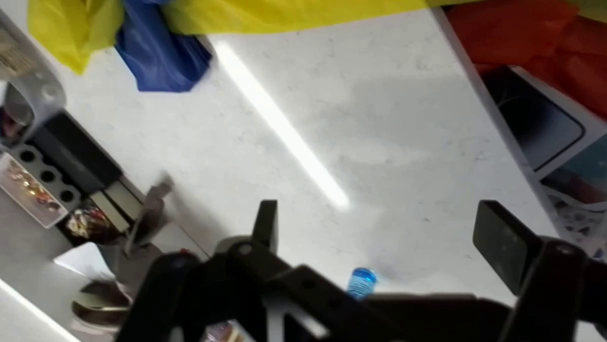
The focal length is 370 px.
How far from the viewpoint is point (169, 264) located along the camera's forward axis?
104 mm

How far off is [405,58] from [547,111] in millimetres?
195

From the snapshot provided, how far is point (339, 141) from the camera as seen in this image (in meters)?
0.35

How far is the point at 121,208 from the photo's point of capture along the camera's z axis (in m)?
0.52

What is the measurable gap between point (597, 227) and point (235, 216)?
43.6 centimetres

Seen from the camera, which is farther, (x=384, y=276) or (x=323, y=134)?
(x=384, y=276)

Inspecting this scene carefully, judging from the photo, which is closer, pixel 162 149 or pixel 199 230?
pixel 162 149

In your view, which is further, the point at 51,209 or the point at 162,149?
the point at 51,209

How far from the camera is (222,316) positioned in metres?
0.12

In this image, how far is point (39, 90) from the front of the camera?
0.45 meters

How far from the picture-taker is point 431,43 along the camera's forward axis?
0.27m

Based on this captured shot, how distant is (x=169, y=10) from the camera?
12.60 inches

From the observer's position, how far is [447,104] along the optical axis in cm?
29.1

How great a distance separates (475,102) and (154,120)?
1.127 feet

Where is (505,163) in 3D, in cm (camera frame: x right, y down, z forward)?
(16.6, -0.6, 30.0)

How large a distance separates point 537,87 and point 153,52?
0.38m

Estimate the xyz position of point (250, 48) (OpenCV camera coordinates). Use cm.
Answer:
(-4.7, -11.0, 33.0)
